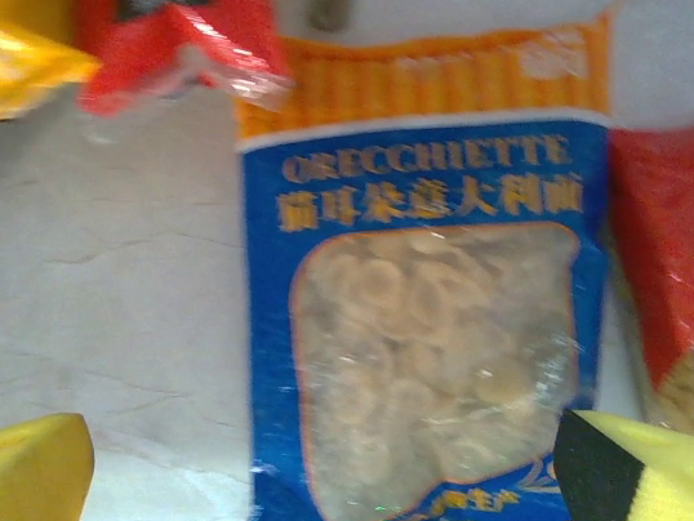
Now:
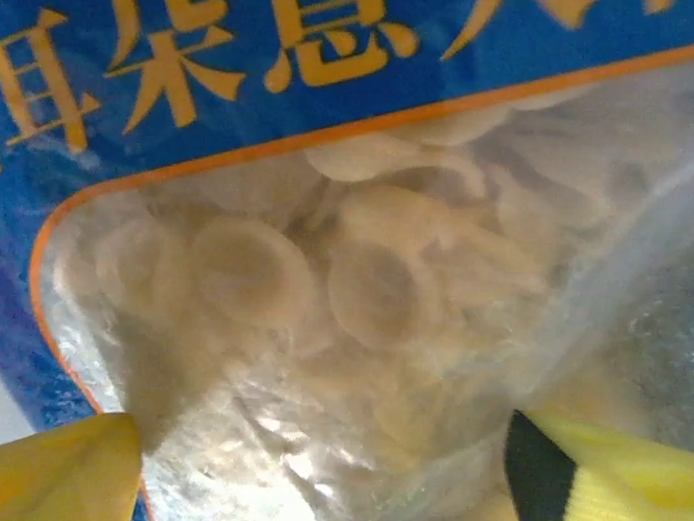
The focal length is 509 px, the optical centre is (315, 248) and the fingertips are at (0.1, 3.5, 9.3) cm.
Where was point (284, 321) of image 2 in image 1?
[387, 305]
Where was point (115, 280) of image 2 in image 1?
[331, 276]
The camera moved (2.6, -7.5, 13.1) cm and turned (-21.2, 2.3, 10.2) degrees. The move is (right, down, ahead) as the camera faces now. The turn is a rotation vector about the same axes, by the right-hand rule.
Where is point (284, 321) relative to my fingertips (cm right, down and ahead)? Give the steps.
Match in image 1: (387, 305)
Lens distortion: small
With the camera's turn undone = (387, 305) rotated by (21.2, -2.3, -10.2) degrees = (360, 102)
Parallax in y = 102 - 321 = -219 px
Pixels from centre = 102 - 248 = -146 px
Depth = (focal length * move down - pixels from centre * move ahead) / parallax = (509 * (-7.5) - (-146) * 13.1) / (-219) = (-3817.5 - (-1912.6)) / (-219) = -1904.9 / (-219) = 8.7 cm
Right of the camera = (x - centre x) * depth / focal length = (284 - 315) * 8.7 / 509 = -0.5 cm
Down from the camera = (y - centre y) * depth / focal length = (321 - 248) * 8.7 / 509 = 1.2 cm
Offset = (right, down, depth) - fingertips = (-0.5, 1.2, 8.7) - (0.1, 3.5, 9.3) = (-0.6, -2.3, -0.6) cm
Would closing now pinch that exact spot? no
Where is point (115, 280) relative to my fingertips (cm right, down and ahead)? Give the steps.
Match in image 1: (331, 276)
Lens distortion: small
With the camera's turn undone = (331, 276) rotated by (21.2, -2.3, -10.2) degrees = (298, 82)
Parallax in y = 82 - 280 = -198 px
Pixels from centre = 82 - 248 = -166 px
Depth = (focal length * move down - pixels from centre * move ahead) / parallax = (509 * (-7.5) - (-166) * 13.1) / (-198) = (-3817.5 - (-2174.6)) / (-198) = -1642.9 / (-198) = 8.3 cm
Right of the camera = (x - centre x) * depth / focal length = (115 - 315) * 8.3 / 509 = -3.3 cm
Down from the camera = (y - centre y) * depth / focal length = (280 - 248) * 8.3 / 509 = 0.5 cm
Offset = (right, down, depth) - fingertips = (-3.3, 0.5, 8.3) - (0.1, 3.5, 9.3) = (-3.4, -3.0, -1.0) cm
Would closing now pinch that exact spot? no
